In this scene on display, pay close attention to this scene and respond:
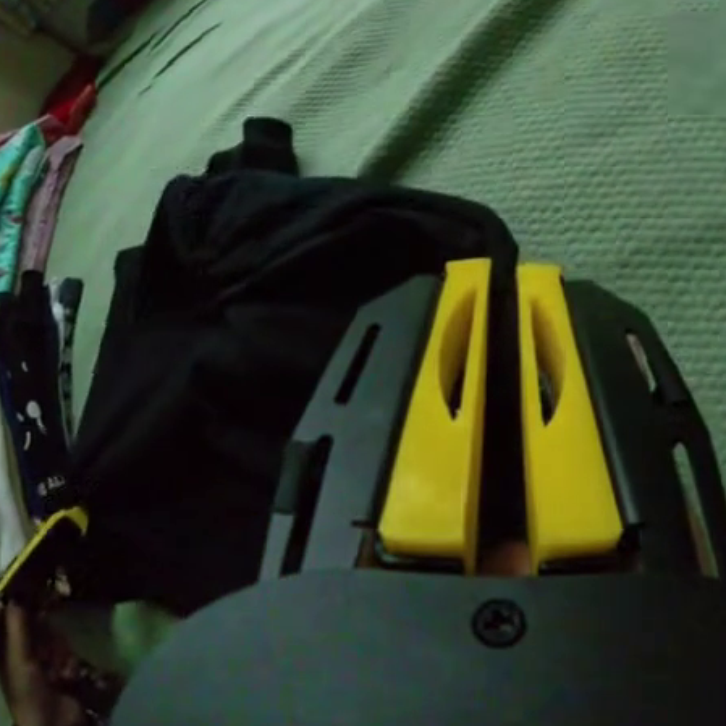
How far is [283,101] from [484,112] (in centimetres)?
27.1

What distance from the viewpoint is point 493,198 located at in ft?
0.90

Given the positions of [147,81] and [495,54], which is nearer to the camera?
[495,54]

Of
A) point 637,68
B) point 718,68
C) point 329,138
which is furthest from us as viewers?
point 329,138

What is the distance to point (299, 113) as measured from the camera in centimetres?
44.0

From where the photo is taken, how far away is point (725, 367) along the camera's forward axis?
17.8cm

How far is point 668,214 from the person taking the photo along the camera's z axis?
0.668ft

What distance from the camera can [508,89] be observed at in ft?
0.94

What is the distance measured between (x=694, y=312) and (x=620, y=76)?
0.577 ft

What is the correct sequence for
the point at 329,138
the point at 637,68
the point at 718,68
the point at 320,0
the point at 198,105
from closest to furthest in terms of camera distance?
the point at 718,68
the point at 637,68
the point at 329,138
the point at 320,0
the point at 198,105

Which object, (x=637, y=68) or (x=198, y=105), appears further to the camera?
(x=198, y=105)

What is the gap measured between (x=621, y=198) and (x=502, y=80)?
0.15m

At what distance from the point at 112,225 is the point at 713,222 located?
2.625ft

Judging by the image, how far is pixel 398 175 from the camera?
1.088ft

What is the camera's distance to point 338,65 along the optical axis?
16.69 inches

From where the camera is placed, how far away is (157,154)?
65.7 centimetres

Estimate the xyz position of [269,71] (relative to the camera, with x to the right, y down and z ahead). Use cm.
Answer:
(-14.3, -35.4, 51.3)

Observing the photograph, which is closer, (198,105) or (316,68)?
(316,68)

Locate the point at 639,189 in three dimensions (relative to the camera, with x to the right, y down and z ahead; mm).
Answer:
(157, -100, 216)

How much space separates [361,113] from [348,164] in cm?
5.9

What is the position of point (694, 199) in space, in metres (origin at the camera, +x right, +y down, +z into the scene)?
(0.182, -0.089, 0.194)

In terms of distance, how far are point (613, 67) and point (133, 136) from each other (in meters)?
0.87

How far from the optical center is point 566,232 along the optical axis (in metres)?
0.24
